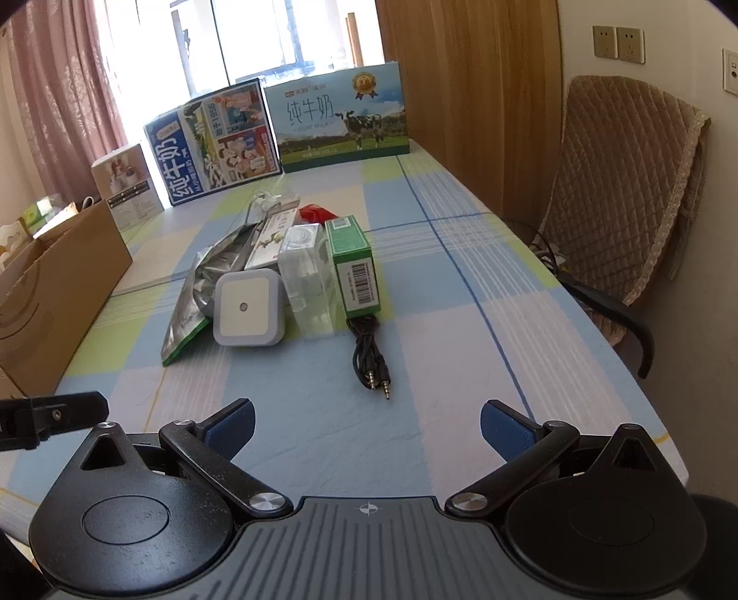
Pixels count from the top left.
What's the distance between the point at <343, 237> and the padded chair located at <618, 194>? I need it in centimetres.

My estimate is 66.0 cm.

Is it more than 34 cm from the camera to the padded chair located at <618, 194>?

yes

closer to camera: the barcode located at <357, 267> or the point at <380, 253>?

Closer: the barcode located at <357, 267>

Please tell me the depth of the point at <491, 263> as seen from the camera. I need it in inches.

About 13.3 in.

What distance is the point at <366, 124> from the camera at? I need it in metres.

Around 0.612 m.

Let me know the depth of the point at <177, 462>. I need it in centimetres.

Roughly 7.1 cm from the viewpoint.

